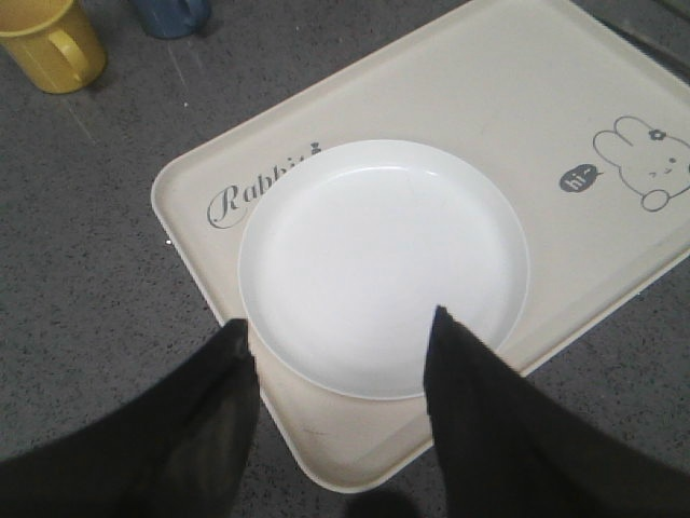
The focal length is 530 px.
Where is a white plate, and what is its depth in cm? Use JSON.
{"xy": [380, 231], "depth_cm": 36.3}
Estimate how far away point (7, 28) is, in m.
0.422
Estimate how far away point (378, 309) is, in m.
0.335
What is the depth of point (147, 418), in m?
0.076
